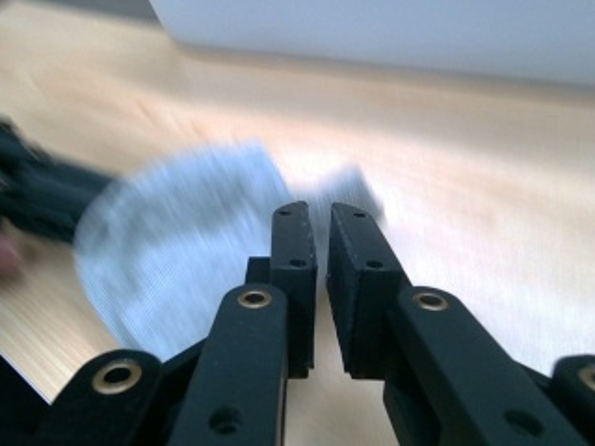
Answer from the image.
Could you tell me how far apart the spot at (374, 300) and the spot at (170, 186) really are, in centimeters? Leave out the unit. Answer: 8.0
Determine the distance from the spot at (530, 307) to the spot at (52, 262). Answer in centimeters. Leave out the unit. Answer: 19.2
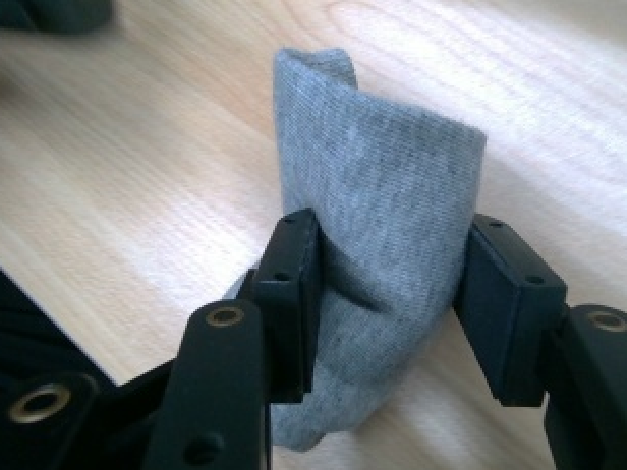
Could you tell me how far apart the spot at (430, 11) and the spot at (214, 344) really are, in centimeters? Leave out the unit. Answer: 11.9
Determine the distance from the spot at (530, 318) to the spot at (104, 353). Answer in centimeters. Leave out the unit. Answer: 13.3
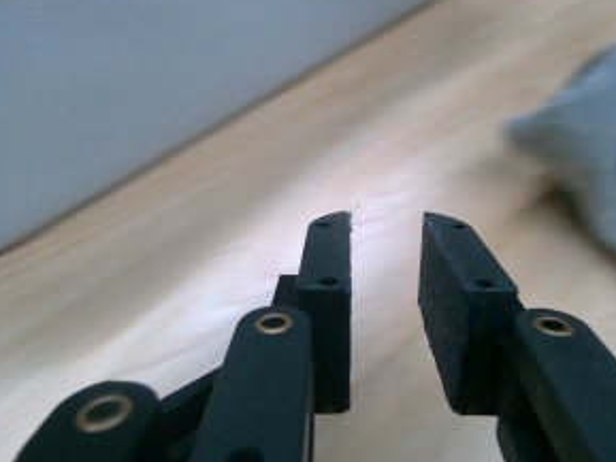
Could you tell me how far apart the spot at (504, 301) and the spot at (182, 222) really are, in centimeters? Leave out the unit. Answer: 11.2
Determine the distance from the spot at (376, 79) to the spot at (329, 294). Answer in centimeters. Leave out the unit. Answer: 15.3
